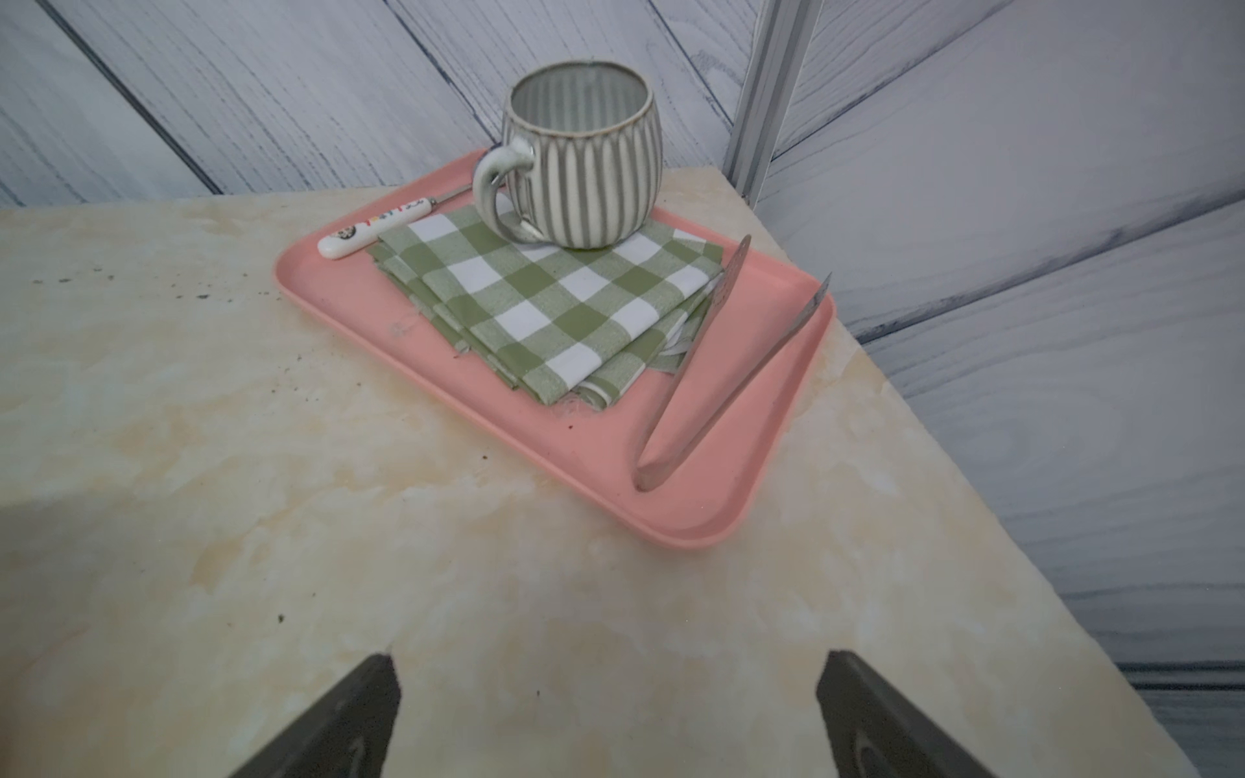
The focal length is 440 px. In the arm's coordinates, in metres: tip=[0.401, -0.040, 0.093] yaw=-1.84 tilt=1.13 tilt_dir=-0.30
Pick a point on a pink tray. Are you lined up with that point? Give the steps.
Pink tray: pixel (577, 441)
Where the gripper would land if it went straight down: (599, 700)
Error right in the image ≈ -0.015 m
Error up in the image ≈ 0.095 m
Image right, in the arm's axes = (cos(yaw), sin(yaw)) = (cos(-1.84), sin(-1.84)) = (-0.266, -0.964)
Image up, in the arm's axes = (-sin(yaw), cos(yaw)) = (0.964, -0.266)
Move = error right * image right + error up * image up = -0.015 * (-0.266, -0.964) + 0.095 * (0.964, -0.266) = (0.096, -0.011) m
Target = tip + move = (0.401, -0.040) + (0.096, -0.011) = (0.497, -0.051) m
Distance to move = sqrt(0.096^2 + (-0.011)^2) = 0.097 m
Lined up (within 0.02 m)? 0.097 >= 0.02, so no
